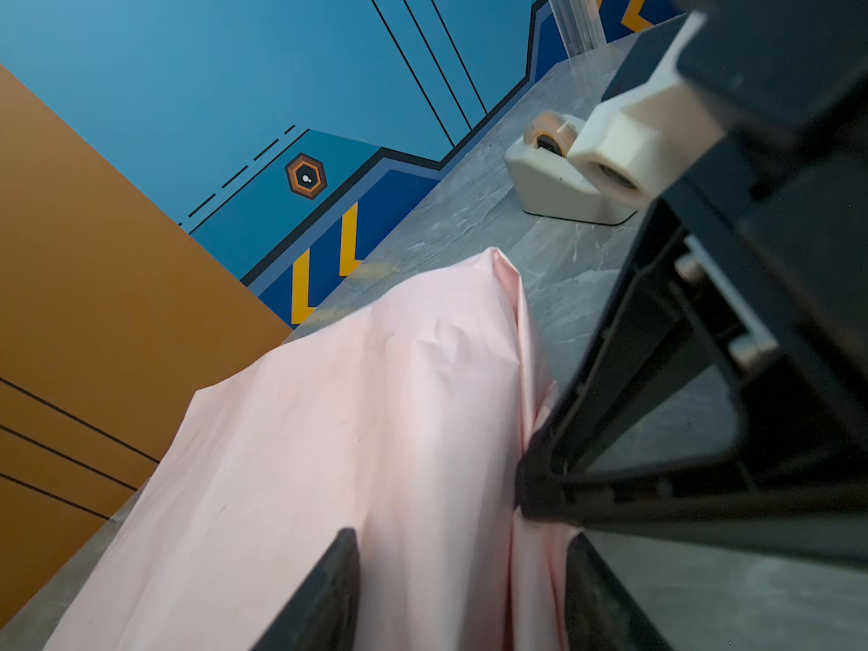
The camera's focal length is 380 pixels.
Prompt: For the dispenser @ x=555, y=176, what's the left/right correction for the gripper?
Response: right 2.8 inches

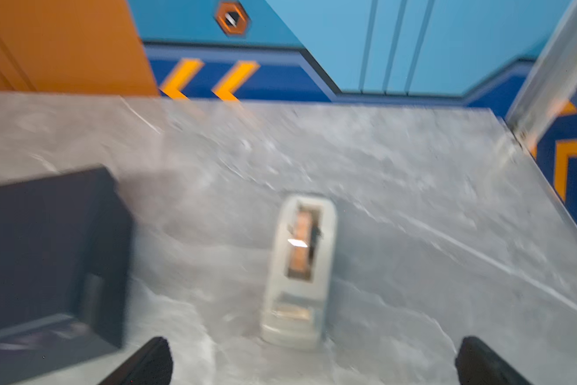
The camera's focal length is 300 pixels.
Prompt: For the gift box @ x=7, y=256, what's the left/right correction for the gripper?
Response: left 8.3 inches

